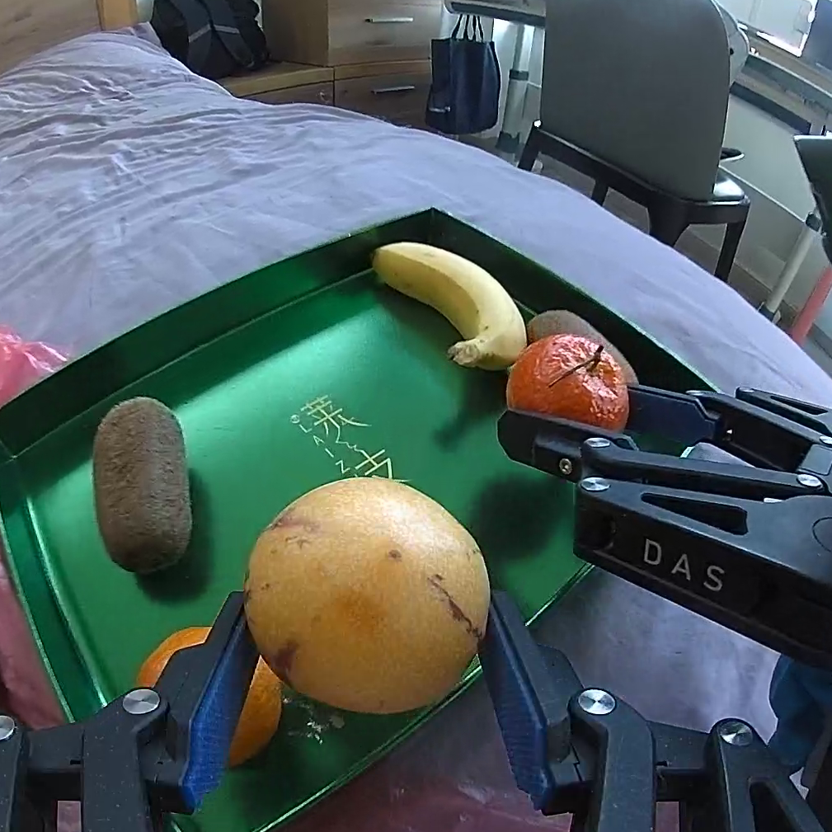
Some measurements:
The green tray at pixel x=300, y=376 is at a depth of 24.6 cm.
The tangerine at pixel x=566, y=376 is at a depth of 16.3 cm.
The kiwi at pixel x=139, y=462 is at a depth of 17.8 cm.
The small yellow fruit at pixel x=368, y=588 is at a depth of 8.7 cm.
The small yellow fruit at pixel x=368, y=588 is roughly 4.9 cm across.
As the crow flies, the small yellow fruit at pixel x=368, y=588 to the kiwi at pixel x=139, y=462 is 12.7 cm.
